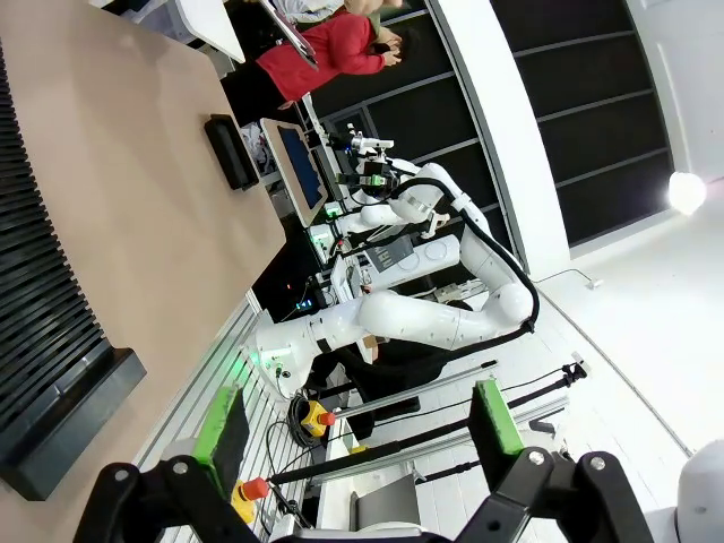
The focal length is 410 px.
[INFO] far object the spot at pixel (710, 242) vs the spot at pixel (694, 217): the spot at pixel (694, 217)
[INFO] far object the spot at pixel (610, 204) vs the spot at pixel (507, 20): the spot at pixel (610, 204)
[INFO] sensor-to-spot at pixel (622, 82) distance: 13.6ft
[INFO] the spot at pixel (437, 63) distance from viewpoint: 14.1ft
